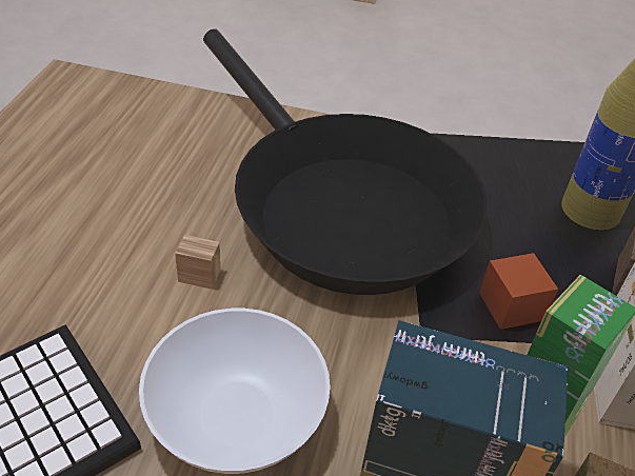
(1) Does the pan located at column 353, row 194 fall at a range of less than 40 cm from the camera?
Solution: No.
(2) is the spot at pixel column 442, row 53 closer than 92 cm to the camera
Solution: No.
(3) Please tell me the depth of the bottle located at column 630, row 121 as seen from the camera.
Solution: Approximately 64.9 cm.
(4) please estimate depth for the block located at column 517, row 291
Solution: Approximately 61.5 cm.
